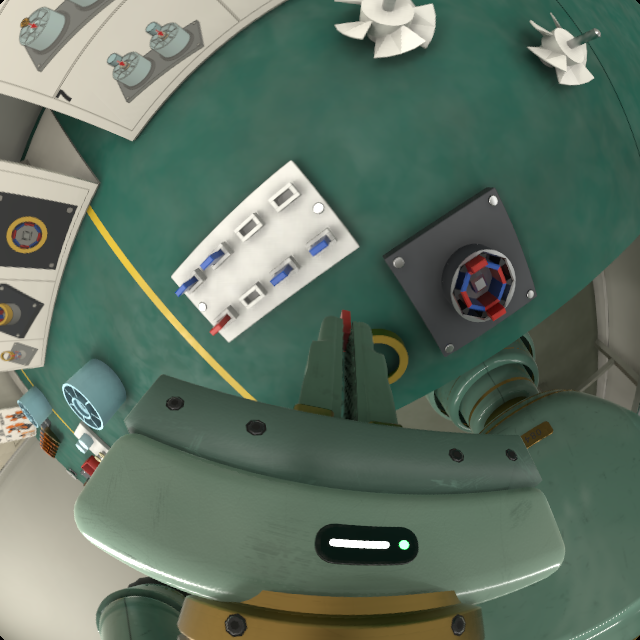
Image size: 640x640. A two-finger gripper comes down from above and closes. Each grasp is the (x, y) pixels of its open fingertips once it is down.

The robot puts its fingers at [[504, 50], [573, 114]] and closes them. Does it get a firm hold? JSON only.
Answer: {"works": false, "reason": "slips"}

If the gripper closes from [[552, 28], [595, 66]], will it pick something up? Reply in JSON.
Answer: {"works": true}

